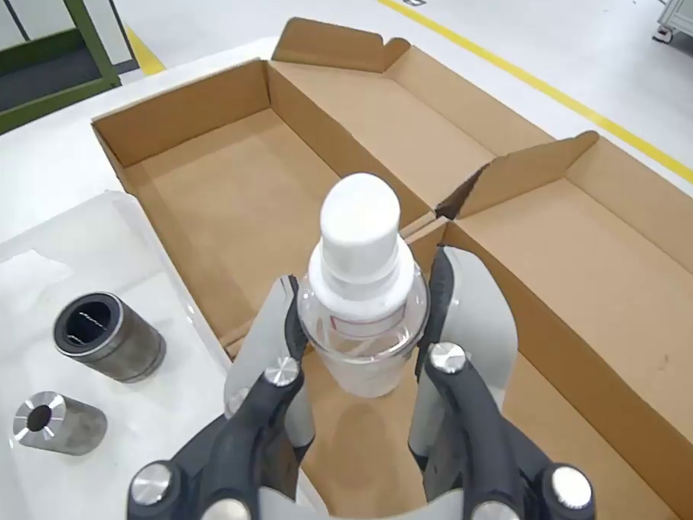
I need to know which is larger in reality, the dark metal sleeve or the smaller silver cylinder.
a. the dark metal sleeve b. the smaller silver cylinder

a. the dark metal sleeve

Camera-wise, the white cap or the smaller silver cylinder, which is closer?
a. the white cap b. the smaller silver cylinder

a. the white cap

